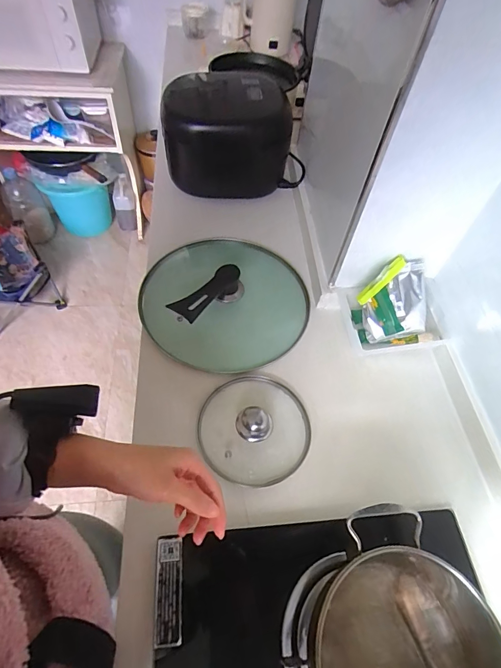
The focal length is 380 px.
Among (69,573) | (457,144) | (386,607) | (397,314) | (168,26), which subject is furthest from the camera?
(168,26)

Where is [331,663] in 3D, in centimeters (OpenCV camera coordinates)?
(8.1, 32.7, 37.8)

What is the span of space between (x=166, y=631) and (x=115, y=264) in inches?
59.98

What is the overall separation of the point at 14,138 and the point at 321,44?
1.110m

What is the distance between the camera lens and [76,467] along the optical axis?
13.20 inches

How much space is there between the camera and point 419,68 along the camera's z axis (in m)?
0.420

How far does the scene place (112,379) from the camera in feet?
4.475

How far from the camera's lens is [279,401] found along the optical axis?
0.623m

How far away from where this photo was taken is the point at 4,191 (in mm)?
1528

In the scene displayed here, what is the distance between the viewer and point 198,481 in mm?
365

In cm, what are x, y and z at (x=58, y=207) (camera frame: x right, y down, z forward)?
(-80.3, -53.1, 159.3)

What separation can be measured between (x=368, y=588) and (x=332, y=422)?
0.236 m

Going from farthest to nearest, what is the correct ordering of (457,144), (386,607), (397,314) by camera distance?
(397,314)
(457,144)
(386,607)

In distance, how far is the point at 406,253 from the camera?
2.226 feet

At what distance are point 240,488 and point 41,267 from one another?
1186 millimetres

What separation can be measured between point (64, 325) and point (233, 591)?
1.127m

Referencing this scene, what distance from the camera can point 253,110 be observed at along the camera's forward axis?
78.6 cm

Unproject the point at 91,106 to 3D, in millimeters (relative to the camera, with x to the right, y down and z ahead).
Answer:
(-561, -803, 1342)

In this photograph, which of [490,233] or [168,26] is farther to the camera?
[168,26]

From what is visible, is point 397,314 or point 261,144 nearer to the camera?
point 397,314

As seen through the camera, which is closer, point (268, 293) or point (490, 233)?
point (490, 233)

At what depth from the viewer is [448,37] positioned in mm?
398

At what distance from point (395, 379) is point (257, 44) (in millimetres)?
1452
